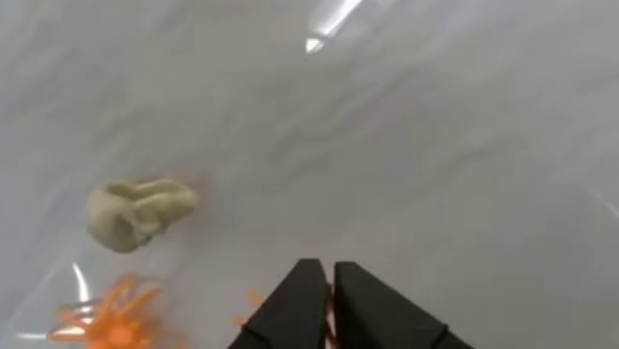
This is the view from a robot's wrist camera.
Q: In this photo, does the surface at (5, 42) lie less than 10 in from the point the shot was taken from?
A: yes
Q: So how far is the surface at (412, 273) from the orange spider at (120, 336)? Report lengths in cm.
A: 8.0 cm
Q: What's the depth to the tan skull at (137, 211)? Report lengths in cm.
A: 12.7 cm
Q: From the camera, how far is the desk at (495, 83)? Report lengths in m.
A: 0.136 m
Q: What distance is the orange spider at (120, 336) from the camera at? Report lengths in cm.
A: 14.1 cm
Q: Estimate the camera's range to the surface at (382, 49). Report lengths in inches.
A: 5.1 in
